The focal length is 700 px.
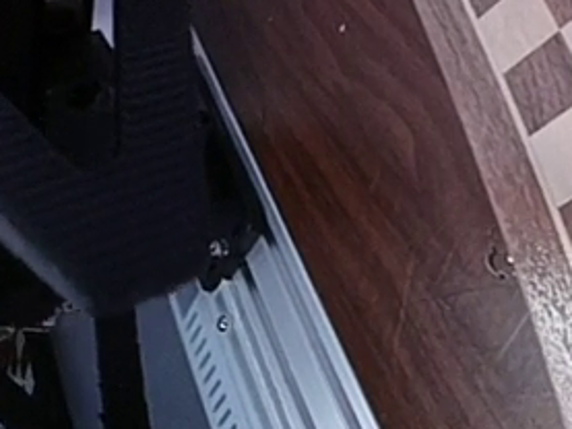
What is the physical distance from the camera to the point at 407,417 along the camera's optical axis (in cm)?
30.2

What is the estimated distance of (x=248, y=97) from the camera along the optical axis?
464mm

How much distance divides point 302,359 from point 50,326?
0.445 m

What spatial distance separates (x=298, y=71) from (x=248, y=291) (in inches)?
5.40

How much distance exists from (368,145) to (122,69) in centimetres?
28.3

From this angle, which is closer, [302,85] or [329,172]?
[329,172]

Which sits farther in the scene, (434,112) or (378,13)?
(378,13)

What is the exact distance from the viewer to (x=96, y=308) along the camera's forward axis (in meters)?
0.068

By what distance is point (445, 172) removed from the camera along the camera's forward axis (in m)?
0.310

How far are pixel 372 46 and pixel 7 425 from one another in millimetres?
285

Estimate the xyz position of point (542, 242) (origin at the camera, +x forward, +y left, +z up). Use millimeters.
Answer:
(233, -89, -8)

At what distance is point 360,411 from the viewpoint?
32.7cm

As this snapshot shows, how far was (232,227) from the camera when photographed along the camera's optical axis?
16.97 inches

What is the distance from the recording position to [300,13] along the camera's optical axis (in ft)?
1.412

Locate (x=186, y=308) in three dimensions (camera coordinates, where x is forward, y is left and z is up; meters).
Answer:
(0.479, 0.069, -0.064)

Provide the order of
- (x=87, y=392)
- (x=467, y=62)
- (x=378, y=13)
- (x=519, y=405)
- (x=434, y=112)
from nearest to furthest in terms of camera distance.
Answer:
(x=519, y=405), (x=467, y=62), (x=434, y=112), (x=378, y=13), (x=87, y=392)

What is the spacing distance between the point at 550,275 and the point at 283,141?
221mm

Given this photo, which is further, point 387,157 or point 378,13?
point 378,13

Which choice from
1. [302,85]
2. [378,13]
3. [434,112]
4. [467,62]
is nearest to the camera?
[467,62]

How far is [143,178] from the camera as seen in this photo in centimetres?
7.5

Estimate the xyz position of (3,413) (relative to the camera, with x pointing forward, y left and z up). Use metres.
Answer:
(0.143, 0.064, -0.042)

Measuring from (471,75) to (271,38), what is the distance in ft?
0.676

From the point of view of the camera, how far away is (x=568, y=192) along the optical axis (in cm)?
22.7
